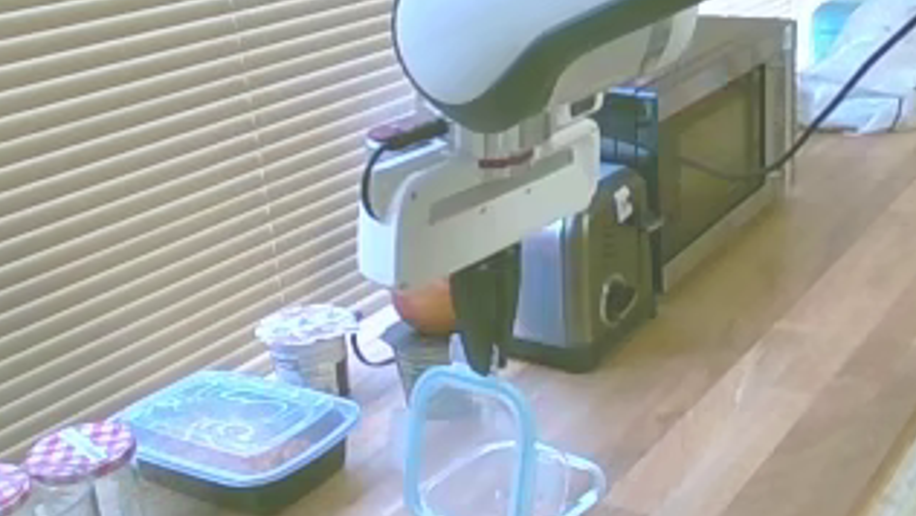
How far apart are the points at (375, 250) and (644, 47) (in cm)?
20.3
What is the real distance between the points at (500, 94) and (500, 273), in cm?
24.3
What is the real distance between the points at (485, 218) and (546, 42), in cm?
22.5
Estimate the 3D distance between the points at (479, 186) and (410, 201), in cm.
6.3
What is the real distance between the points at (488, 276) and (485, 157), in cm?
9.1
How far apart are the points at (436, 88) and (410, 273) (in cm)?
16.3
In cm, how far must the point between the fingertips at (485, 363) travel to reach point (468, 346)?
2.1
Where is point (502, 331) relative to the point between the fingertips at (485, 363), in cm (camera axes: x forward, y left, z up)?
-1.7, -1.4, 2.2
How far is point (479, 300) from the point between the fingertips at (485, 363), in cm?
6.6
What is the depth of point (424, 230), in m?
0.690
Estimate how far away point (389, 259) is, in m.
0.679
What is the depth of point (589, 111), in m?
0.754
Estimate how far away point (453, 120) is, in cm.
56.8
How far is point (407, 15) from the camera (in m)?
0.548
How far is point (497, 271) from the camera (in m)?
0.774
